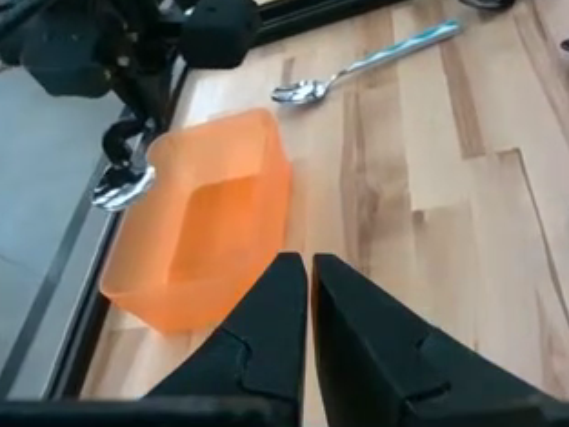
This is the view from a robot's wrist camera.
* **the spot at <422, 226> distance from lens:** 45.1 cm
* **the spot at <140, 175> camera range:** 43.0 cm
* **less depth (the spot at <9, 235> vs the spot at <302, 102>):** the spot at <302, 102>
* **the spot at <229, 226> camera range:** 53.4 cm
